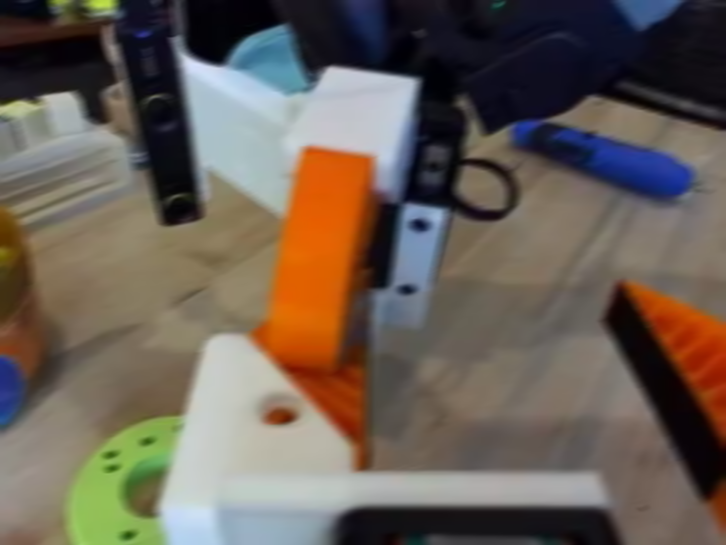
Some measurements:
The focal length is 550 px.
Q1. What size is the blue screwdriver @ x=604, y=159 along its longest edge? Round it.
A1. 8 in

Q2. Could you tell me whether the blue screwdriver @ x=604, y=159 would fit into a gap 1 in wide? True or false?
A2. false

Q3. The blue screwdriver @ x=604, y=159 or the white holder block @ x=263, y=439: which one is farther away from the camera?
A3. the blue screwdriver

